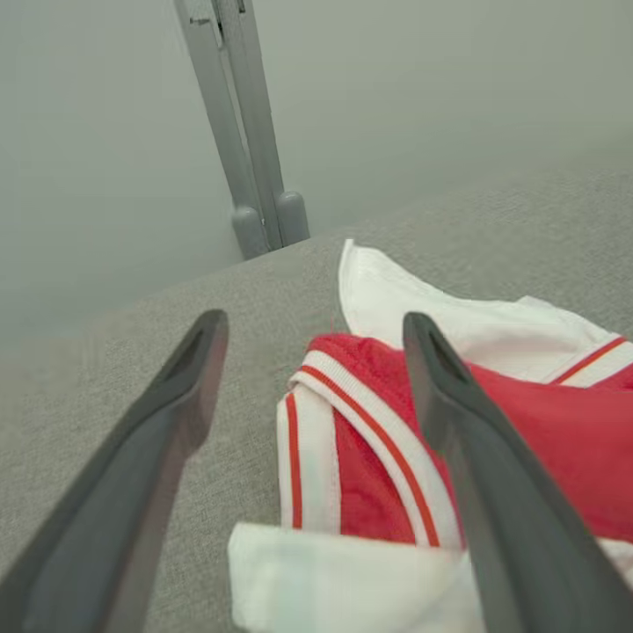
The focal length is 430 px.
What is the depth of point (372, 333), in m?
0.19
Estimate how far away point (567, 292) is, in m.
0.24
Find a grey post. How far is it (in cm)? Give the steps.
Pixel: (246, 132)
Endpoints: (211, 129), (270, 113)
Size in pixels = √((270 − 211)² + (129 − 113)²) = 61 px
True size ≈ 7.6 cm
Distance = focal length × true size / size in pixels = 430 × 7.6 / 61 = 53.6 cm
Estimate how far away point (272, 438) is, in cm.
20.1
